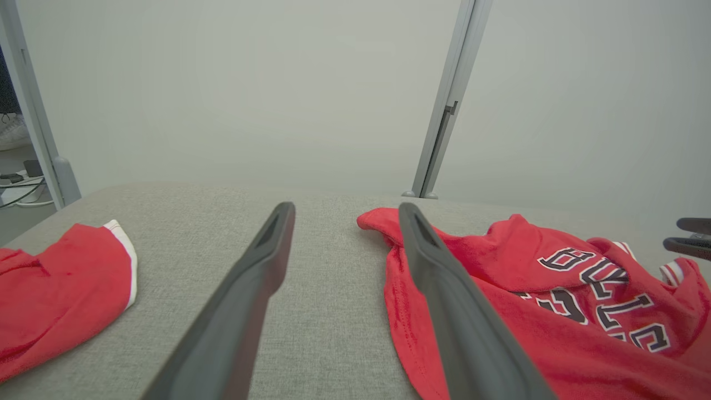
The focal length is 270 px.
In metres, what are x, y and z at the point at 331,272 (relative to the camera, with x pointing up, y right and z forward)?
(-0.081, -0.022, 0.283)

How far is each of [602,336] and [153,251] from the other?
0.43 meters

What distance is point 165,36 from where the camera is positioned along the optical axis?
0.59 meters

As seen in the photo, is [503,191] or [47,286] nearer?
[47,286]

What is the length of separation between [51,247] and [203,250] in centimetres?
13.3

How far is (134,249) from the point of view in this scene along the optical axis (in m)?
0.28

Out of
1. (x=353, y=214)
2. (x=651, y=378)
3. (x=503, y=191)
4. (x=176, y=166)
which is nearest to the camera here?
(x=651, y=378)

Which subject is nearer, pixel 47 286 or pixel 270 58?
pixel 47 286

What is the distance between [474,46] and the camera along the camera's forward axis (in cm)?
62.8

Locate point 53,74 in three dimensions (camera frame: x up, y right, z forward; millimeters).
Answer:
(285, -710, 613)

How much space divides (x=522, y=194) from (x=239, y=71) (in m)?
0.84

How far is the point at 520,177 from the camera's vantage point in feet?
2.58

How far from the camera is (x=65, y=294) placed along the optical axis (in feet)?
0.65

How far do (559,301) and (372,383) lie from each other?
214 mm

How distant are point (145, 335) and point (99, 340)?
0.03 meters

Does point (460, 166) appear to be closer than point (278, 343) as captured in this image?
No

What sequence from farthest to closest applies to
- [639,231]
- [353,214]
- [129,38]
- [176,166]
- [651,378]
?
[176,166], [129,38], [639,231], [353,214], [651,378]

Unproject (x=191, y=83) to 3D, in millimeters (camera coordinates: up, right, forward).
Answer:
(260, -381, 640)

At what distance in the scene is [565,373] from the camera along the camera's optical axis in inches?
8.01

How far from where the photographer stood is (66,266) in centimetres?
22.9

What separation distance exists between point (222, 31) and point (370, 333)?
66.9 cm

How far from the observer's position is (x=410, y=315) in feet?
0.76

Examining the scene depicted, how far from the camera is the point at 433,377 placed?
0.20 m
